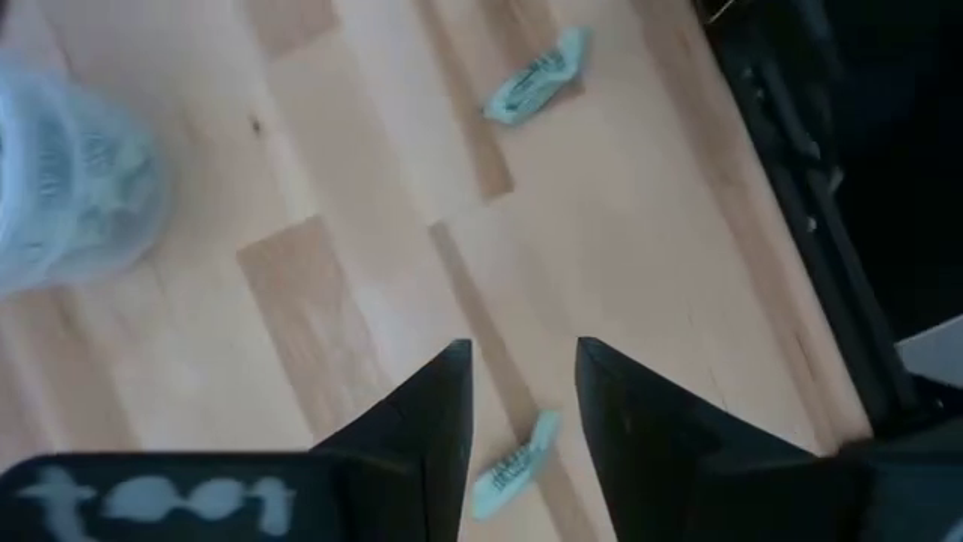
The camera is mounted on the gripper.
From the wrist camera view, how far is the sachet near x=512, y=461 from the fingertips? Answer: Roughly 4.9 in
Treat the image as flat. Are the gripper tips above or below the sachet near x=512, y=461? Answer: Above
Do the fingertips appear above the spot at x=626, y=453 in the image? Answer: Yes
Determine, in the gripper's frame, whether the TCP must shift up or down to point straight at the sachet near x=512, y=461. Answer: Down
